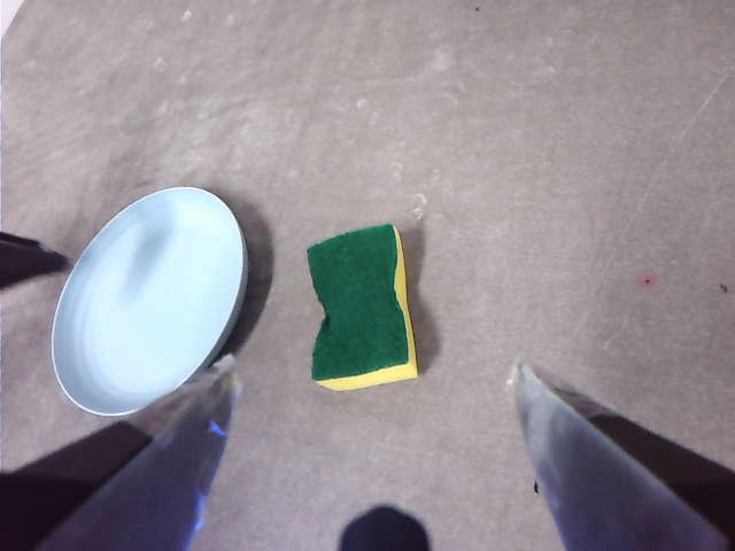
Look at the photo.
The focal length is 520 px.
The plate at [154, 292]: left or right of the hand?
Left
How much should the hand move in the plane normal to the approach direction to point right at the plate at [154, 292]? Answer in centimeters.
Left by 19.5 cm, then down by 10.8 cm
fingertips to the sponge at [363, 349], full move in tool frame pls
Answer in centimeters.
Left by 0.8 cm, then down by 8.8 cm, then forward by 16.8 cm
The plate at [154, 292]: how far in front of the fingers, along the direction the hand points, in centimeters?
30.7 cm
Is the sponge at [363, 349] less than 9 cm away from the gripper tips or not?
No
